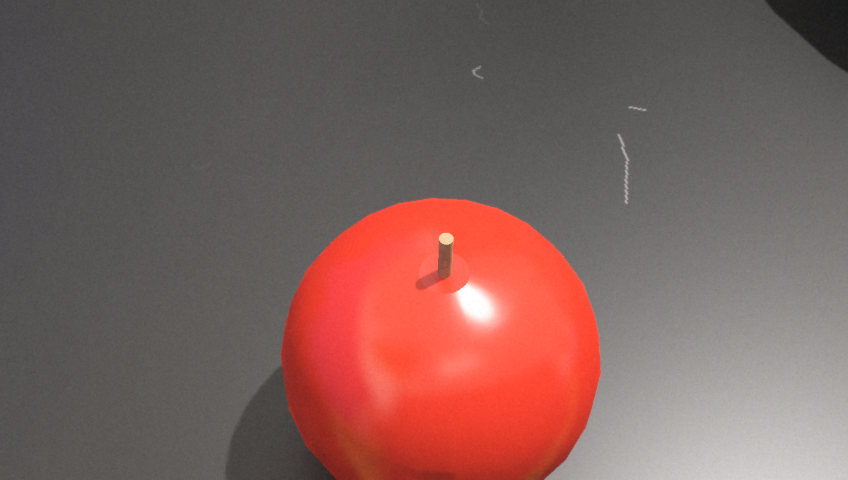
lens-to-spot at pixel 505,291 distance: 179 millimetres.
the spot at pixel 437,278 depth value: 179 millimetres.
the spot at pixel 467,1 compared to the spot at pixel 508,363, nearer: The spot at pixel 508,363.
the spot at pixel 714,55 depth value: 300 millimetres.
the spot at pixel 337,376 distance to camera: 178 millimetres.
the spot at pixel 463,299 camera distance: 177 millimetres.
